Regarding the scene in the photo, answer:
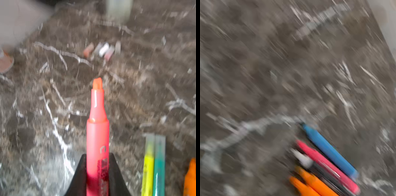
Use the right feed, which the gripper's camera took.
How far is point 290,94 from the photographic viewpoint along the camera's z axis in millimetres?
375

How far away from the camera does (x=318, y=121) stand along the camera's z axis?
0.39 m

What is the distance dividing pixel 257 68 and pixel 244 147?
0.10m

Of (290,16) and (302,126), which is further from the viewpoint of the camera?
(290,16)

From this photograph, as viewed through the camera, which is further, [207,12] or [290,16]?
[290,16]

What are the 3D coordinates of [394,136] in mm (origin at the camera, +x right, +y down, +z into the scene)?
(208, 79, 509)

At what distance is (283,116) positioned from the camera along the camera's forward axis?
354mm

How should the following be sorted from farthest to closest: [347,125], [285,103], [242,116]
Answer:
[347,125] → [285,103] → [242,116]

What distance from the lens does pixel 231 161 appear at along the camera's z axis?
291 millimetres

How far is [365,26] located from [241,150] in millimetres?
433

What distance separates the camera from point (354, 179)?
0.39 meters

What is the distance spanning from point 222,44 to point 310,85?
5.28 inches

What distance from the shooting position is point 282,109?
35.6cm

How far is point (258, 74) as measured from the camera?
35.2 centimetres

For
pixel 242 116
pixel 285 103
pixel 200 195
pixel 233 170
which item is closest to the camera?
pixel 200 195

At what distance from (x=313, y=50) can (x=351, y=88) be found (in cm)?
10.0

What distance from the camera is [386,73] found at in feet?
1.91

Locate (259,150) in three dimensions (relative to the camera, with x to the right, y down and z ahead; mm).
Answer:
(-42, 59, 315)

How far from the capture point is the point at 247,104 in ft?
1.08

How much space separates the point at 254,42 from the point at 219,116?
11.5cm

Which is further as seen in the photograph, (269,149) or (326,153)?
(326,153)

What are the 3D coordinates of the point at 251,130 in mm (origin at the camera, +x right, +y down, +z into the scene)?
(-50, 36, 318)
